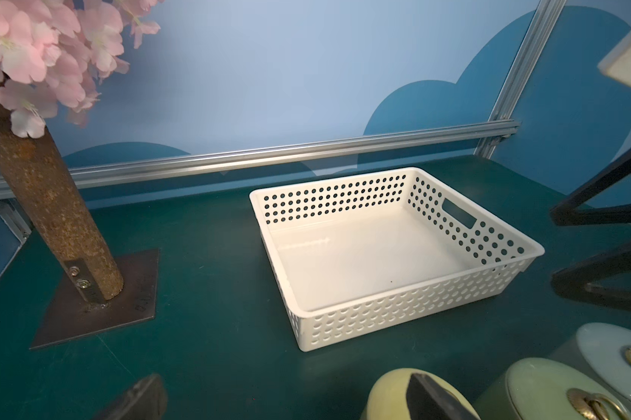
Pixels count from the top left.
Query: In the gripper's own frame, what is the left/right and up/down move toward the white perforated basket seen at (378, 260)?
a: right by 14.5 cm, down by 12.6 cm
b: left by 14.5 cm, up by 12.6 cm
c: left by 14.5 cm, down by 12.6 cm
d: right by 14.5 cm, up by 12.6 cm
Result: a
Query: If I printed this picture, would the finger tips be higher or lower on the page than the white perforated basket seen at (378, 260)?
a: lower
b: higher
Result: a
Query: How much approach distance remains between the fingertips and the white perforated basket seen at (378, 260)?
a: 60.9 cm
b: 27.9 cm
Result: b
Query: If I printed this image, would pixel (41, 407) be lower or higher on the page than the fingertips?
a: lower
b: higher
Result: a
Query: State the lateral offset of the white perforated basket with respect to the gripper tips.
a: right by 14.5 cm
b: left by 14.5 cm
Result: a
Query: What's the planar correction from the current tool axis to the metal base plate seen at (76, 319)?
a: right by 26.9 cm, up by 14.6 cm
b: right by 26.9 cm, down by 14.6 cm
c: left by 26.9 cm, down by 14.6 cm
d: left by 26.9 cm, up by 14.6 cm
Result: c
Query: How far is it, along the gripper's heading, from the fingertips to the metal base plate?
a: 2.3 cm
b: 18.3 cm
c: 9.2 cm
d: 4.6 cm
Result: b
